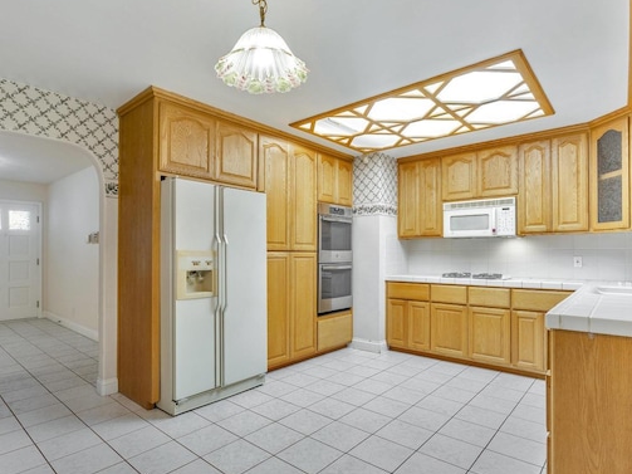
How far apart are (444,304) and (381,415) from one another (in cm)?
176

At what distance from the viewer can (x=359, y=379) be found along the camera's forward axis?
3539mm

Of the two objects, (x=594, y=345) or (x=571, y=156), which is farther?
(x=571, y=156)

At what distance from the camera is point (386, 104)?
3.15 metres

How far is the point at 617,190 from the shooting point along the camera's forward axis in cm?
339

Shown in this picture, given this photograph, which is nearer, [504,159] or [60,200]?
[504,159]

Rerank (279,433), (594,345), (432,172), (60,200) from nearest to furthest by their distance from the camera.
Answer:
(594,345) < (279,433) < (432,172) < (60,200)

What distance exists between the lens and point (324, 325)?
4.23 m

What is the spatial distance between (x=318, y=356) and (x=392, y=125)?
256cm

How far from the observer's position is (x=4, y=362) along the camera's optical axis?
3.92 meters

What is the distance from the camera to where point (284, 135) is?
383 centimetres

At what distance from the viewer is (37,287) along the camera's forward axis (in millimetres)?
6479

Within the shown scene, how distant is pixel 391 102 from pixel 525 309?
231 centimetres

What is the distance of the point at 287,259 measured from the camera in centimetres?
383

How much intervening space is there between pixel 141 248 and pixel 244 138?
4.33ft

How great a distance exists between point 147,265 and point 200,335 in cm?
66

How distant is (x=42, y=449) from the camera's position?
2.21 m

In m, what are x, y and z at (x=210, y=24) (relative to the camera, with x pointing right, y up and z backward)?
(-0.56, 1.12, -2.01)

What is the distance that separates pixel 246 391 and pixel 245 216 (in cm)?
148

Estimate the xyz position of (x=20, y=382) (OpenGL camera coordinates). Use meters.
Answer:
(-2.70, -1.33, -3.34)

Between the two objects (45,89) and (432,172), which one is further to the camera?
(432,172)

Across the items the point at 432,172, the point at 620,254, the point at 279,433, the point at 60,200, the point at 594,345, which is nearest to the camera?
the point at 594,345

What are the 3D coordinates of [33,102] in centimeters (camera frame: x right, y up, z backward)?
(-209, 99, -274)
